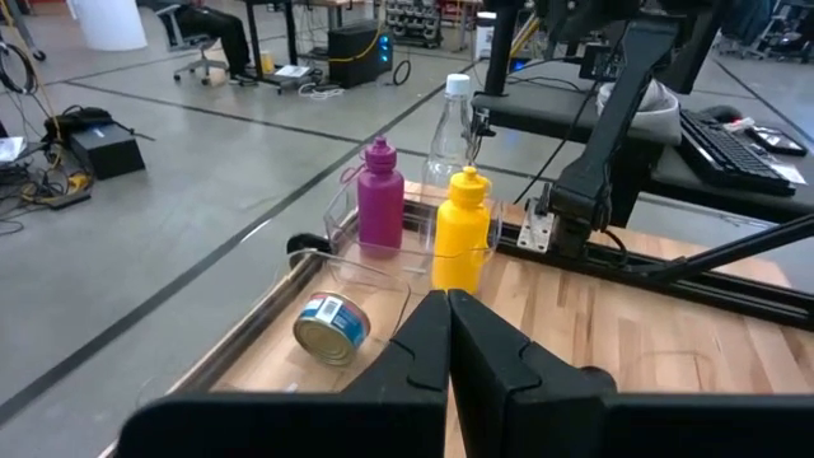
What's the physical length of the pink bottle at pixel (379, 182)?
Physically, the pink bottle at pixel (379, 182) is about 7.5 in in length.
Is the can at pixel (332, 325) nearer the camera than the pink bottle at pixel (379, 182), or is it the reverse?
Between the pink bottle at pixel (379, 182) and the can at pixel (332, 325), the nearer to the camera turns out to be the can.
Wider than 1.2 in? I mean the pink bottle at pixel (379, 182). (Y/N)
Y
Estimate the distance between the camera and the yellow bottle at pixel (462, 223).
Measured from the camera, the yellow bottle at pixel (462, 223) is 21.4 in away.
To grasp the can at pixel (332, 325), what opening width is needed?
The estimated width of the can at pixel (332, 325) is 3.0 in.
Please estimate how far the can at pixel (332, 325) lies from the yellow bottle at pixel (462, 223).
The actual distance between the can at pixel (332, 325) and the yellow bottle at pixel (462, 223) is close to 8.3 in.
